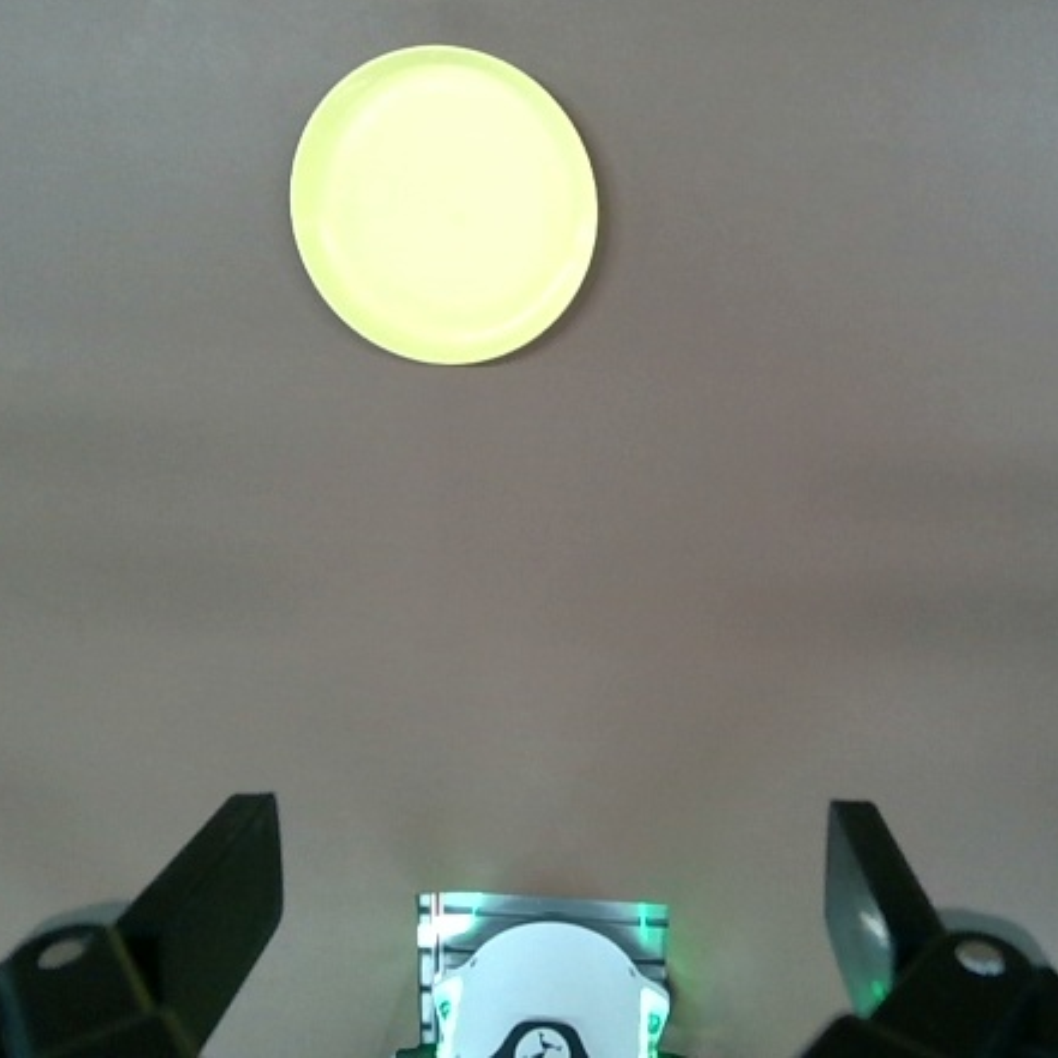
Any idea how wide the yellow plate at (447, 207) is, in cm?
18.7

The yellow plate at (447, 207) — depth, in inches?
22.6

